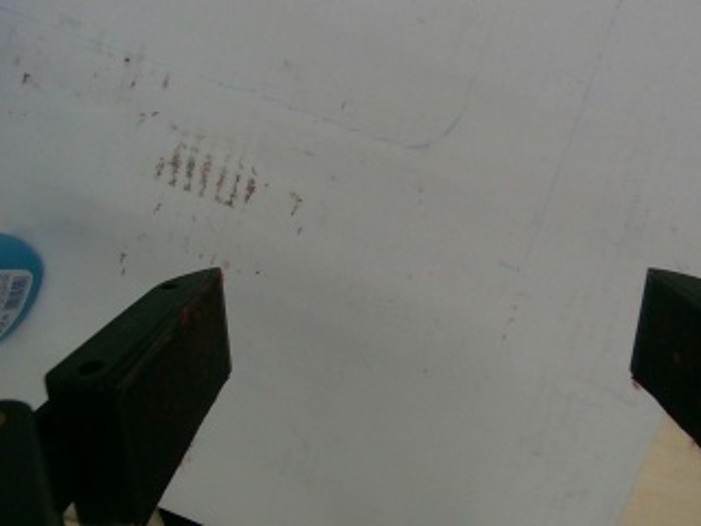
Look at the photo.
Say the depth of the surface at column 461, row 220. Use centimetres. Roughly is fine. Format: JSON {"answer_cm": 31}
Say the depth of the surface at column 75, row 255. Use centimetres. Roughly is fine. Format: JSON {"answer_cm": 35}
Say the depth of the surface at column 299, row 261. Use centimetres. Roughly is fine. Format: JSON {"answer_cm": 33}
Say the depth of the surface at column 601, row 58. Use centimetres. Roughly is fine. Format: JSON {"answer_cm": 29}
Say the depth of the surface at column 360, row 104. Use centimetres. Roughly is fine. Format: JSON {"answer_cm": 32}
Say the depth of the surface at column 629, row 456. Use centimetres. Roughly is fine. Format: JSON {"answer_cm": 30}
